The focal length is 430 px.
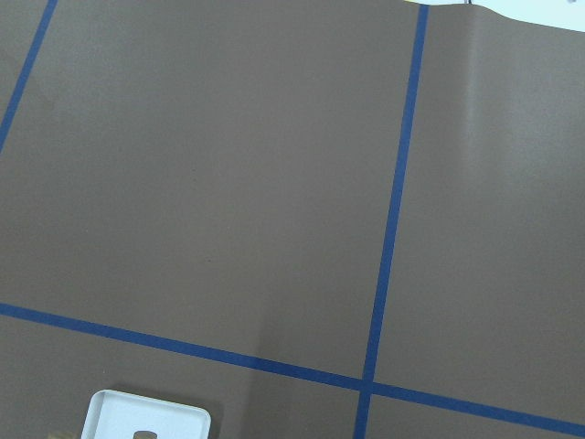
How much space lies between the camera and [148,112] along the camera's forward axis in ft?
1.430

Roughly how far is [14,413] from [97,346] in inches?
3.57

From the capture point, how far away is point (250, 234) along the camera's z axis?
16.08 inches

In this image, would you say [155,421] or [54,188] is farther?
[54,188]

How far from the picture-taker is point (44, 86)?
1.450ft

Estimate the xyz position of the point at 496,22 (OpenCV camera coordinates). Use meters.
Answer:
(0.221, -0.216, 0.459)

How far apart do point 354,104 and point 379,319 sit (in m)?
0.216

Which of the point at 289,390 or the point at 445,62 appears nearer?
the point at 289,390

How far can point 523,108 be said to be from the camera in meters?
0.437

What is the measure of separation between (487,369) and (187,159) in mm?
344

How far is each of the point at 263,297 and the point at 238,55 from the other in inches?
10.01

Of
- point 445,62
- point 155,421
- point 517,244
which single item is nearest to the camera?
point 155,421

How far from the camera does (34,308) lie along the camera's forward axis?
0.394 metres

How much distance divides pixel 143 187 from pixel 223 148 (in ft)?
0.287

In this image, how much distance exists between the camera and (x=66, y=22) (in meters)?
0.459

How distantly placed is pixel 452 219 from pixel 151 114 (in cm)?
31.9

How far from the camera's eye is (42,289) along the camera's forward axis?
1.304 ft

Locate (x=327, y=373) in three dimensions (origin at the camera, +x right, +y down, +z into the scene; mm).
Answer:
(31, 136, 382)

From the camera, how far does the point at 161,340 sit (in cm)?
38.7

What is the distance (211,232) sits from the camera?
409 mm

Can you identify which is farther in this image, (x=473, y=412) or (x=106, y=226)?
(x=106, y=226)

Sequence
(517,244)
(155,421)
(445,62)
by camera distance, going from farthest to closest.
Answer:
(445,62) > (517,244) > (155,421)

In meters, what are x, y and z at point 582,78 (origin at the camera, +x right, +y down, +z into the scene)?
(0.305, -0.151, 0.445)
